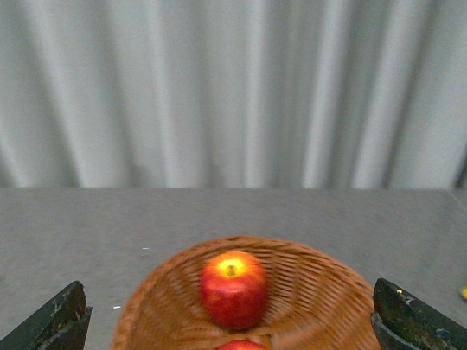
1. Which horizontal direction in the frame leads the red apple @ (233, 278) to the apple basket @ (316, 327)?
right
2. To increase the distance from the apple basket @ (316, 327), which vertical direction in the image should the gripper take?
up
